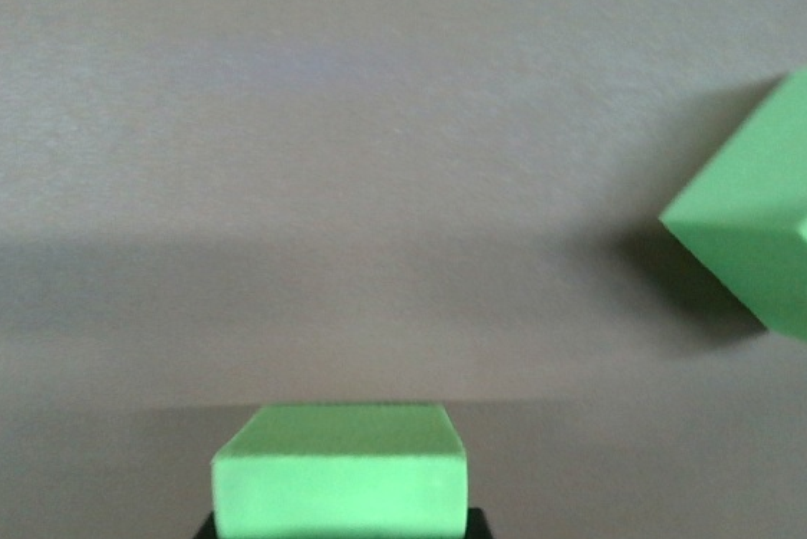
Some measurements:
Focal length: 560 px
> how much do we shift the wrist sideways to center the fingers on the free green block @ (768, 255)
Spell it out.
eleven centimetres to the right
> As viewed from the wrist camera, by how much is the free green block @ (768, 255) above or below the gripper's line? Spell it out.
eight centimetres up
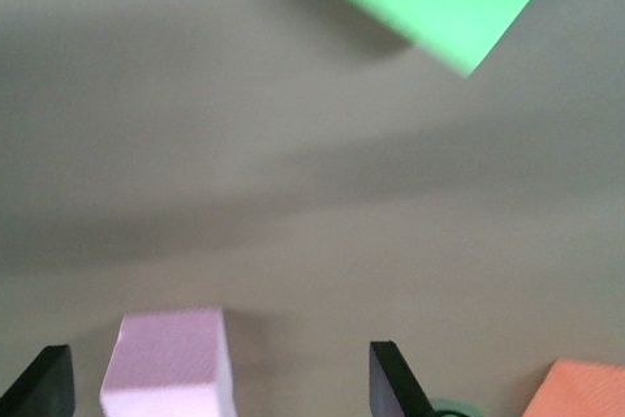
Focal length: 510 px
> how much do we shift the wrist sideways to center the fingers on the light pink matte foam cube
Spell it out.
three centimetres to the left
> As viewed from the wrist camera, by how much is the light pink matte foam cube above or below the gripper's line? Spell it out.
six centimetres down
